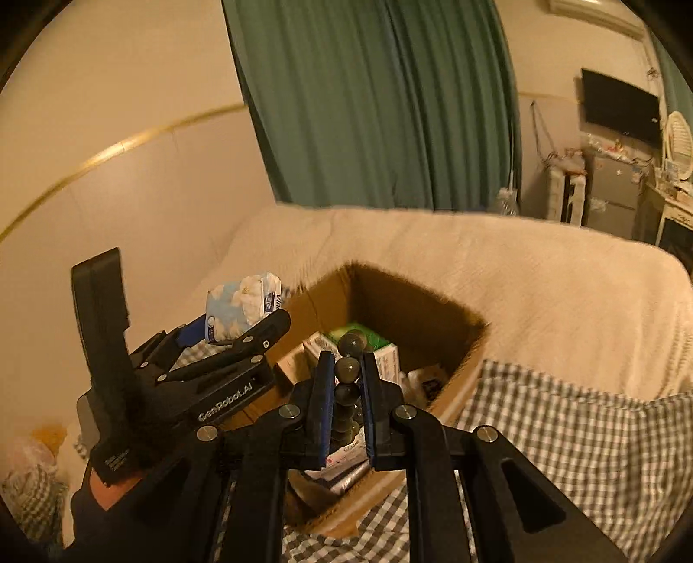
delta depth point <168, 238> vs point <461, 339>?
Answer: Around 0.434 meters deeper.
Straight-line distance, point <335, 94> to point <278, 183>?
Answer: Just about 0.688 meters.
Using depth, how far is point <192, 445> from point <168, 238>?
Answer: 0.873 meters or so.
How long would a straight line from point <281, 443> to point <513, 453> be?
Answer: 0.063 meters or so.
Out of point <513, 453> and point <335, 94>, which one is the farther away?
Answer: Point <335, 94>, by depth.
